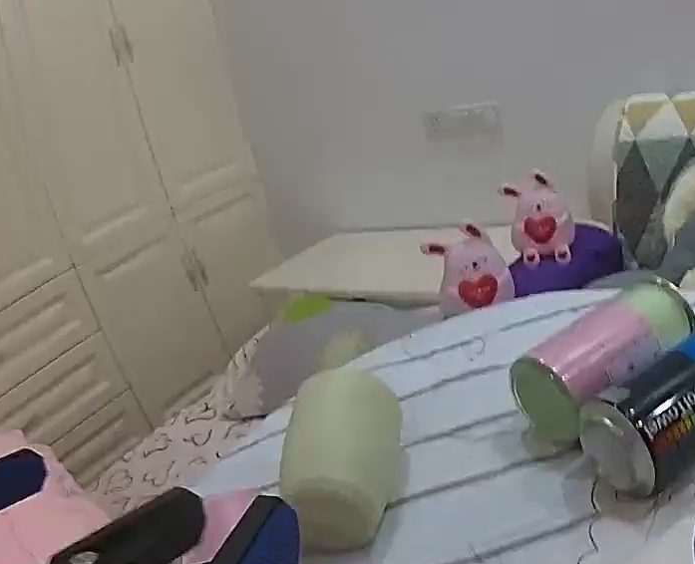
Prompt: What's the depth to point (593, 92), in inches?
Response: 49.4

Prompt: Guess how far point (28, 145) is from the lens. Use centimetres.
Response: 169.4

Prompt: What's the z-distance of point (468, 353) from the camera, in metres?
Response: 0.531

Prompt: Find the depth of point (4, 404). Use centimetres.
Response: 164.8

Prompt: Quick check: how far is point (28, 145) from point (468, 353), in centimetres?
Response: 168.4

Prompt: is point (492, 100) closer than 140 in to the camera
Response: yes

